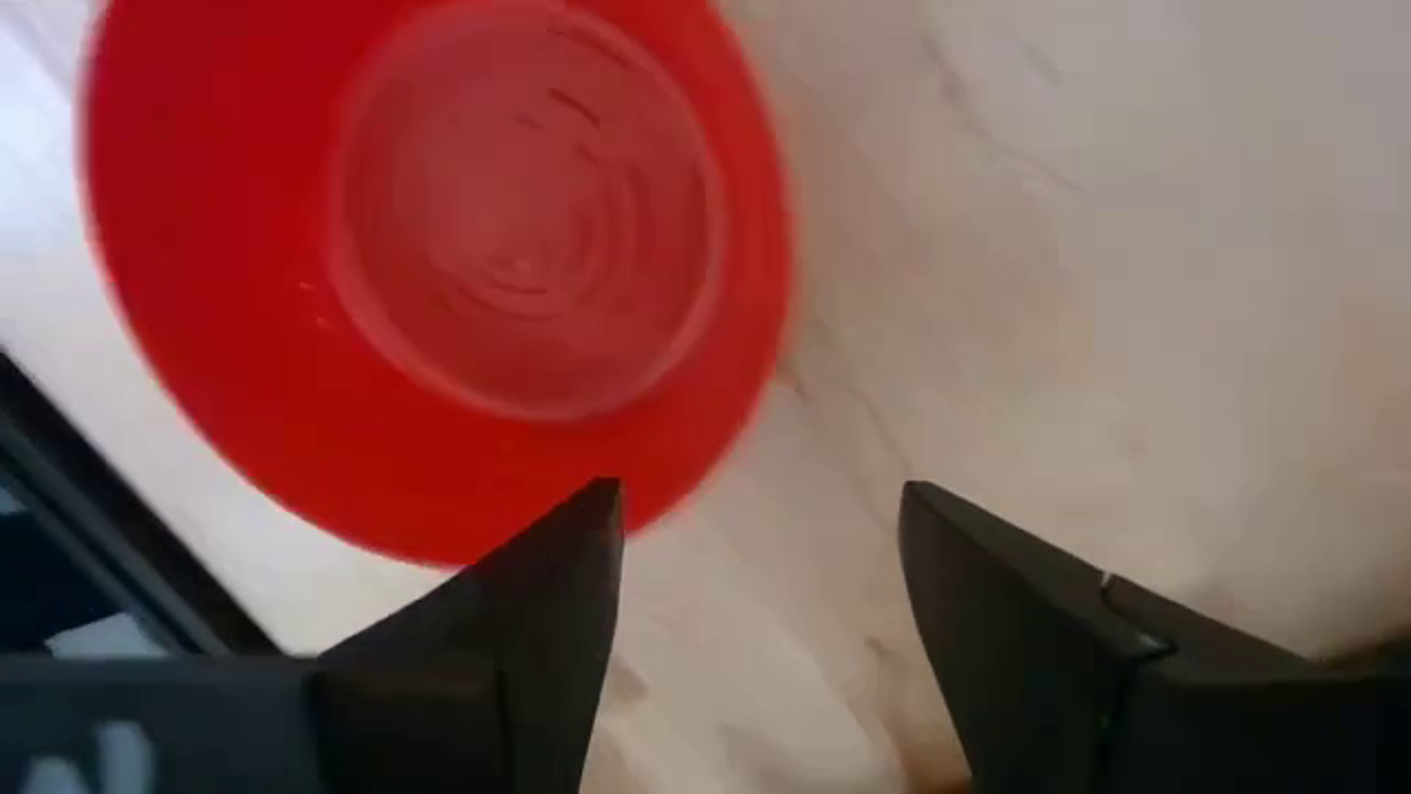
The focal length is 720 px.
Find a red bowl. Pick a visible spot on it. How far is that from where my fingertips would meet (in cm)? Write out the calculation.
Where the fingertips would meet: pixel (776, 519), depth ~ 10.9 cm
Red bowl: pixel (437, 210), depth ~ 15.6 cm
Forward = object depth - fingertip depth = 15.6 - 10.9 = 4.7 cm
Right of the fingertips ~ -6.9 cm
Down from the fingertips ~ -5.9 cm
Distance = sqrt(forward**2 + right**2 + down**2) = sqrt(4.7**2 + (-6.9)**2 + (-5.9)**2) = 10.2 cm
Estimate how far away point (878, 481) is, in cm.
16.8
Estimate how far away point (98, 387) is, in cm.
19.6
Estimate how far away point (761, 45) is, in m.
0.14
